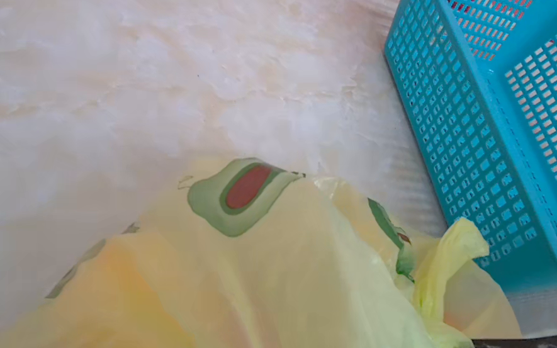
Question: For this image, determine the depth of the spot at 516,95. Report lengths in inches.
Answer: 21.1 in.

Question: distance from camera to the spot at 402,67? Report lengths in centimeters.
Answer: The depth is 44.0 cm.

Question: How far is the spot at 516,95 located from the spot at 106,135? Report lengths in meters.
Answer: Straight line: 0.491 m.

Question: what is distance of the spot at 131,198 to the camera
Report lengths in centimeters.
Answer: About 27.8 cm from the camera.

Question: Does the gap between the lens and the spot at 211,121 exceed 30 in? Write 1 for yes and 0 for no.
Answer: 0

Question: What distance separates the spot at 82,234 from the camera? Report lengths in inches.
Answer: Somewhere near 10.0 in.

